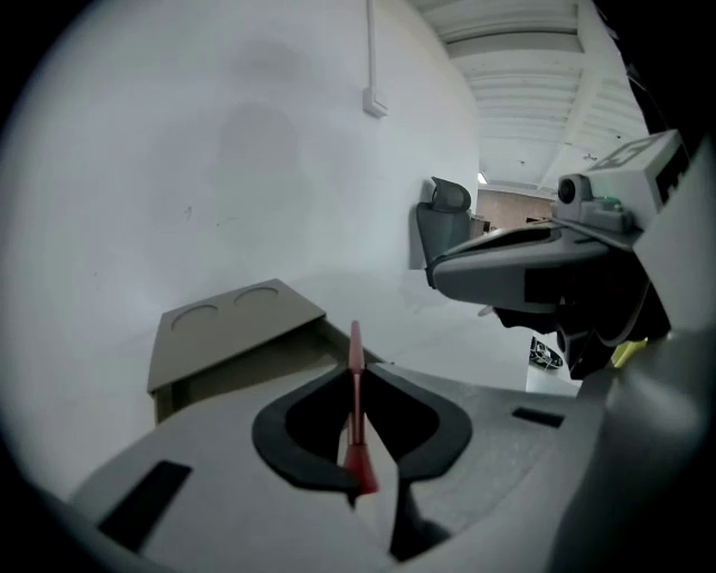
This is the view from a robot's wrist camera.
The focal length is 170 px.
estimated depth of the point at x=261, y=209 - 33.2cm
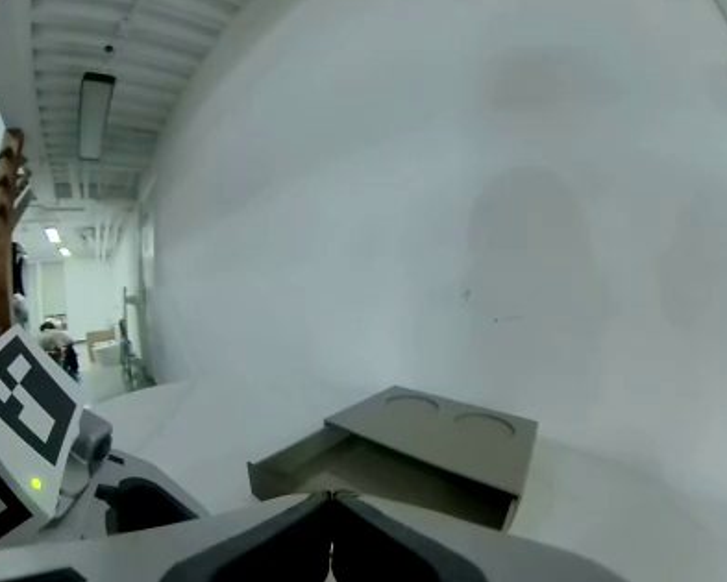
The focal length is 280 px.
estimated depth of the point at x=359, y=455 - 30.6cm
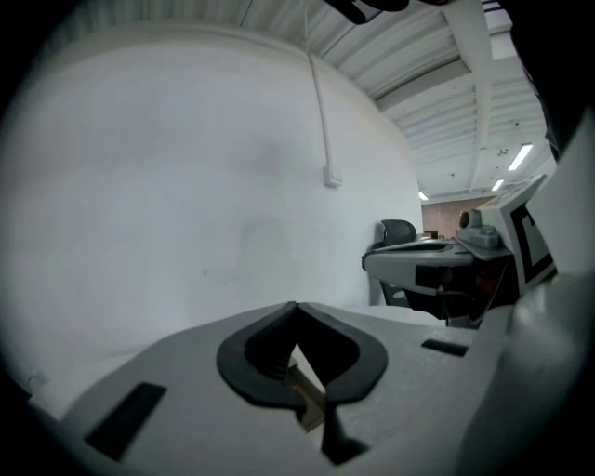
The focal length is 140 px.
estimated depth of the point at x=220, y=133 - 38.1cm
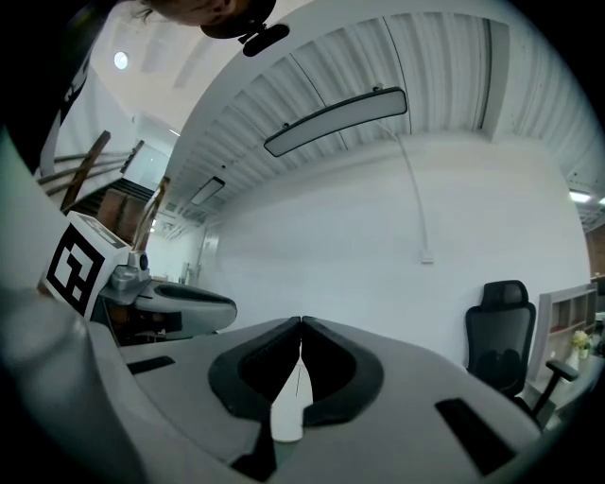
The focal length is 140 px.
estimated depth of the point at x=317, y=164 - 168.3cm
